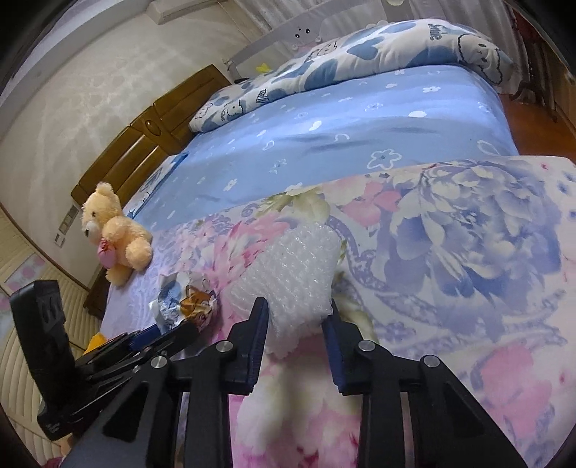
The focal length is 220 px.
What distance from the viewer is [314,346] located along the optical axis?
0.130 metres

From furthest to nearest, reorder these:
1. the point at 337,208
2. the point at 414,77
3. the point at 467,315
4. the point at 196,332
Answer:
1. the point at 414,77
2. the point at 337,208
3. the point at 196,332
4. the point at 467,315

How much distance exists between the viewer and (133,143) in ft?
4.388

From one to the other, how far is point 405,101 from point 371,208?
0.328m

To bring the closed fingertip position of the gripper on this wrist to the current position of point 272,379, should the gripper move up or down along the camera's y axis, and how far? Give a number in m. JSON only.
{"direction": "down", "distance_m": 0.052}

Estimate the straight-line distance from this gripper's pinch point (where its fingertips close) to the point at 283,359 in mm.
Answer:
39

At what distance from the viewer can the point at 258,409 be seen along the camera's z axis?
0.120m

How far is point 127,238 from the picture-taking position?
373 mm

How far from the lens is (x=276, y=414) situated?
0.112m

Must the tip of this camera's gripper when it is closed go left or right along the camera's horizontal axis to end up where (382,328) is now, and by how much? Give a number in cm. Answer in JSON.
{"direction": "right", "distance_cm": 5.1}

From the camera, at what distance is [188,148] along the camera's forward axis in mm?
1436

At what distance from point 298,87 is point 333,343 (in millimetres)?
1007

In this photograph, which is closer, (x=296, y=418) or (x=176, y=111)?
(x=296, y=418)

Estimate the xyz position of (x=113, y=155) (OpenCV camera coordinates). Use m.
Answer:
(-1.460, -0.749, 1.246)

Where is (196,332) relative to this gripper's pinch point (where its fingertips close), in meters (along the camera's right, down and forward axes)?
(-0.080, 0.033, 0.031)

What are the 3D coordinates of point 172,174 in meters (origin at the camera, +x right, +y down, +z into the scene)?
(-0.752, -0.461, 1.189)

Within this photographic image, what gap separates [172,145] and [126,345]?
6.286 feet

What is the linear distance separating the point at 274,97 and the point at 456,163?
1.024 meters

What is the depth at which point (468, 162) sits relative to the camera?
0.136 metres

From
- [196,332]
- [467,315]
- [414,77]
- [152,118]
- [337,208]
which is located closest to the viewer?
[467,315]

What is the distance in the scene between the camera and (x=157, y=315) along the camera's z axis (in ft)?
0.543

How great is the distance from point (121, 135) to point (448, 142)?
2.072 m

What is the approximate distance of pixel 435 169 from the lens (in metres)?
0.154

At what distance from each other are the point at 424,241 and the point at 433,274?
2.5 centimetres

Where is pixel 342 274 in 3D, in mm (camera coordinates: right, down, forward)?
(34, 19, 151)

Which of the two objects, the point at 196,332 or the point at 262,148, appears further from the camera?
the point at 262,148

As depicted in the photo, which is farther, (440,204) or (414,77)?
(414,77)
